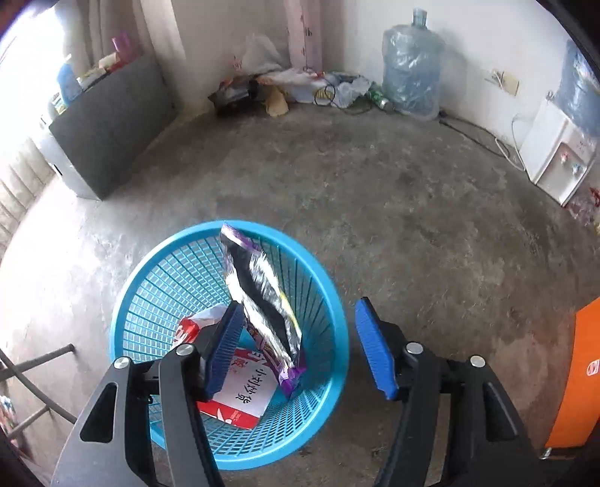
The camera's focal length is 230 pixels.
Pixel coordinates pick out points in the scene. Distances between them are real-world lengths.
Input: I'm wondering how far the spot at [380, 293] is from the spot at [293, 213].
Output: 25.6 centimetres
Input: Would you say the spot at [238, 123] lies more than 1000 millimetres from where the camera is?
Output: no
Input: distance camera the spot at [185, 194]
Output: 59.1 centimetres
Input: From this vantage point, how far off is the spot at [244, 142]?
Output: 69.3 centimetres
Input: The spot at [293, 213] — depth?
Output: 51.5 centimetres
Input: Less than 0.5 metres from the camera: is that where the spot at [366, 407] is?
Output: yes
